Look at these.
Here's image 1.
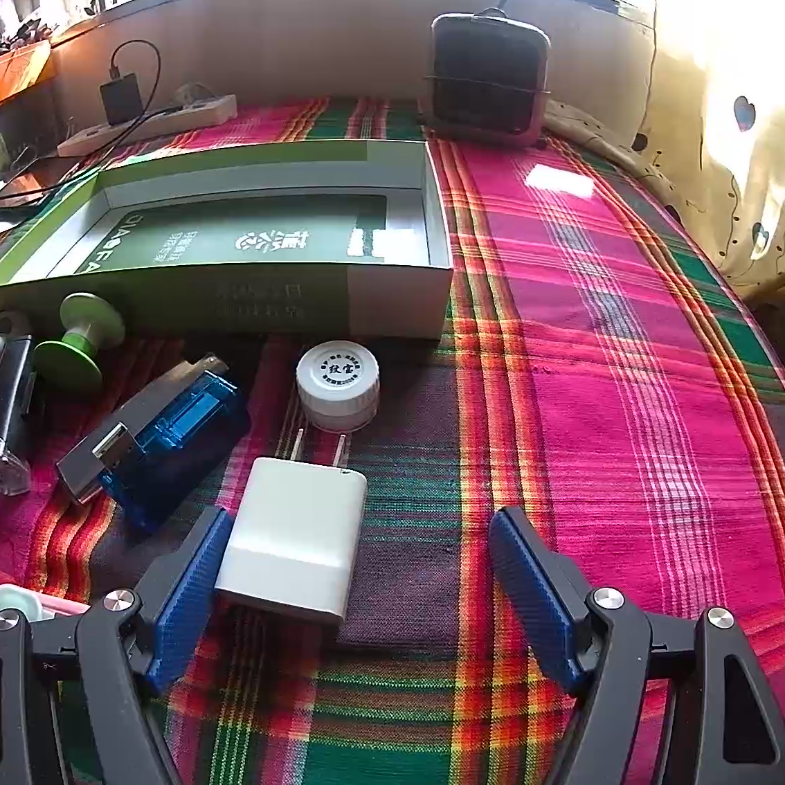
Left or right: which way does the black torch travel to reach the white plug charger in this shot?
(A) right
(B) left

A

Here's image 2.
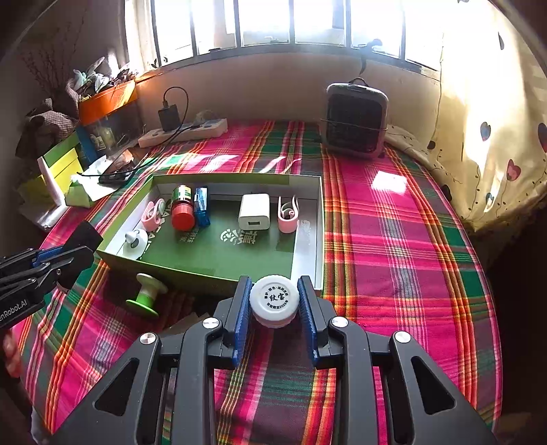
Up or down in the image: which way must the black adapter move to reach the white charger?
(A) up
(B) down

B

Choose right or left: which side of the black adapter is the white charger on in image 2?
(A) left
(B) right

B

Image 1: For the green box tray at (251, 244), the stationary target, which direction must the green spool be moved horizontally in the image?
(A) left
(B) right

B

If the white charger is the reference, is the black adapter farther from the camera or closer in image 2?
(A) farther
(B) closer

A

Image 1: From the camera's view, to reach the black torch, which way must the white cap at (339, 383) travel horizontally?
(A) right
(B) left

B

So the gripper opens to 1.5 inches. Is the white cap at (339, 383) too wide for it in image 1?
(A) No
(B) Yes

A

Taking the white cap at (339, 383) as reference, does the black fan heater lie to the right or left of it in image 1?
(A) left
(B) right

B

